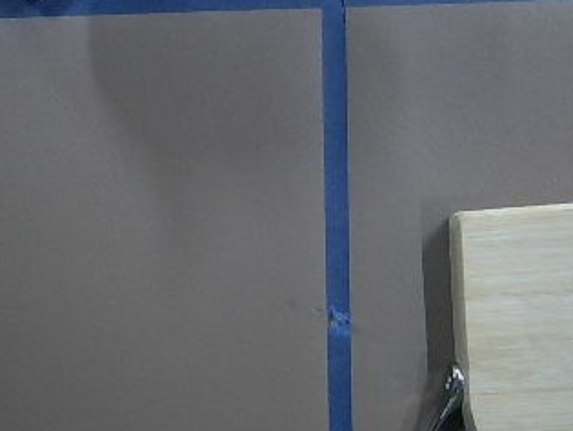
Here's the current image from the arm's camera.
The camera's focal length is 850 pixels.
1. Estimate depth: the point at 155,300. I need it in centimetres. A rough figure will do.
Roughly 34 centimetres
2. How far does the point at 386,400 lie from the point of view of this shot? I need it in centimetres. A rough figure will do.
Roughly 34 centimetres
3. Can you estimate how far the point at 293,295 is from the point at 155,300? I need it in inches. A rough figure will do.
Roughly 2 inches
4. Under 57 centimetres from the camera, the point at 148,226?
Yes
